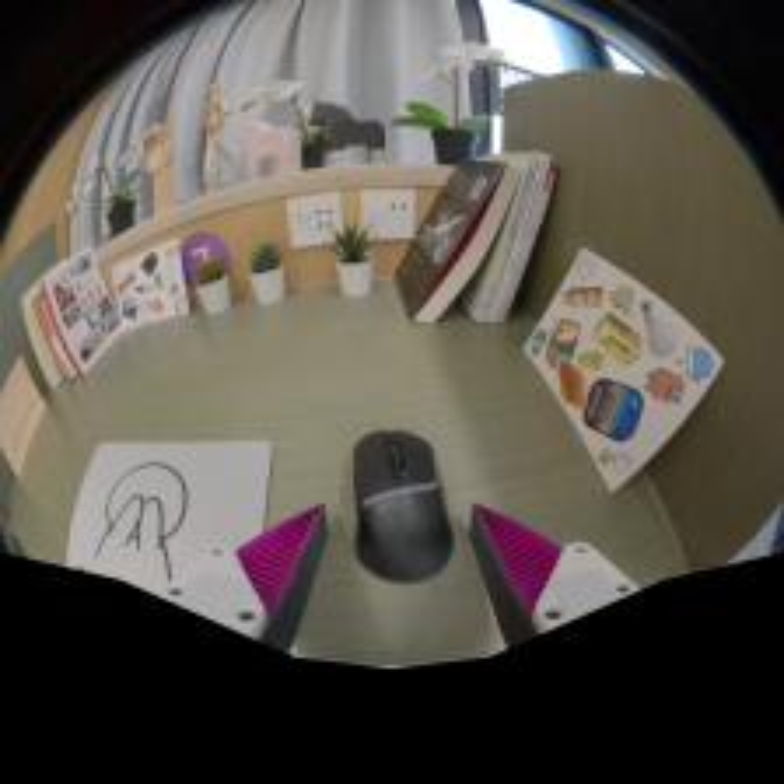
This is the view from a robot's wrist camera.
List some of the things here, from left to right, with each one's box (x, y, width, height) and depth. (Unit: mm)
- purple round card: [182, 231, 49, 56]; 415 mm
- small potted succulent: [196, 259, 35, 56]; 420 mm
- small potted succulent: [248, 242, 36, 62]; 424 mm
- white power socket: [287, 192, 56, 56]; 422 mm
- small potted succulent: [332, 224, 42, 74]; 426 mm
- black computer mouse: [354, 430, 98, 151]; 162 mm
- white power socket: [360, 189, 56, 53]; 434 mm
- book: [396, 161, 126, 161]; 306 mm
- book: [458, 150, 98, 172]; 357 mm
- sticker sheet: [525, 248, 199, 246]; 201 mm

